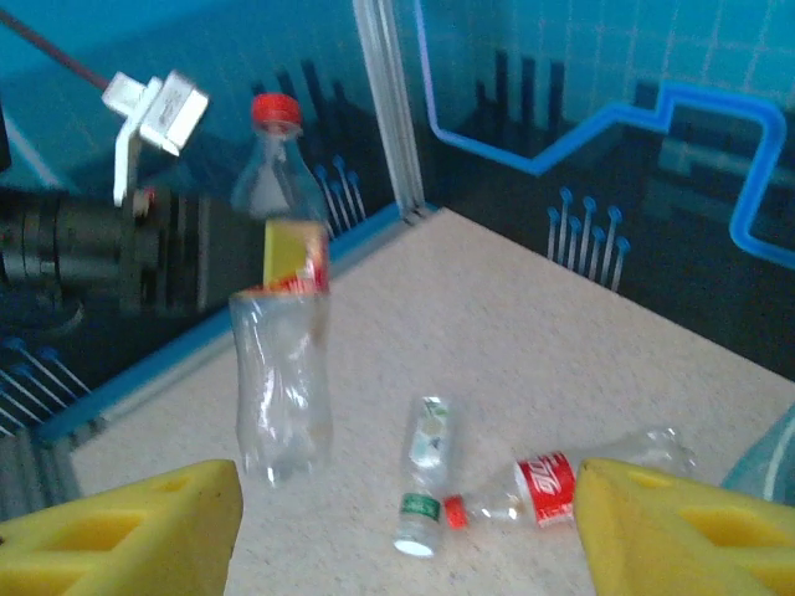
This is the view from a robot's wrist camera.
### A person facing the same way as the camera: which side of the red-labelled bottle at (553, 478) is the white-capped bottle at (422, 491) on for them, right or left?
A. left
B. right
A.

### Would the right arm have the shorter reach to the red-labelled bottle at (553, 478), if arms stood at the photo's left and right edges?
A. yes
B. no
A.

